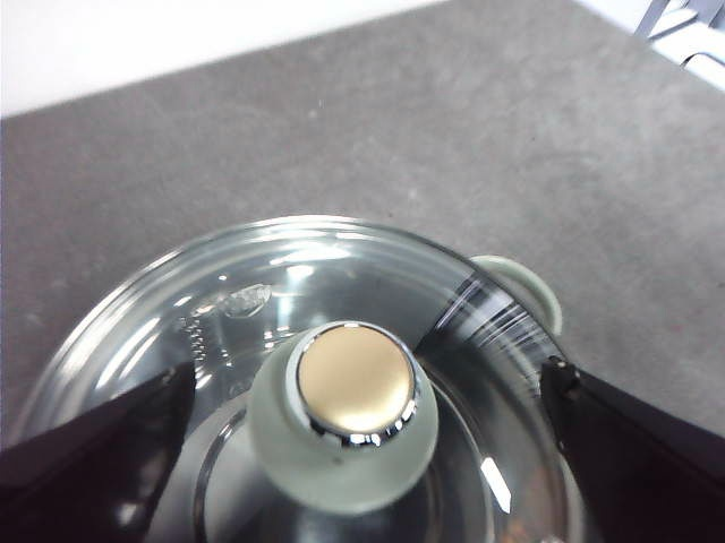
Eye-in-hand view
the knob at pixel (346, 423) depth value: 17 cm.
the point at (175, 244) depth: 43 cm.
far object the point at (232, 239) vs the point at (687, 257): The point at (687, 257).
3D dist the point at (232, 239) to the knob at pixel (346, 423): 14 cm.
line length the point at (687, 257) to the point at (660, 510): 51 cm.
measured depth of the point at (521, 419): 27 cm.
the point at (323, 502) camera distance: 18 cm.
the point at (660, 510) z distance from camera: 9 cm.
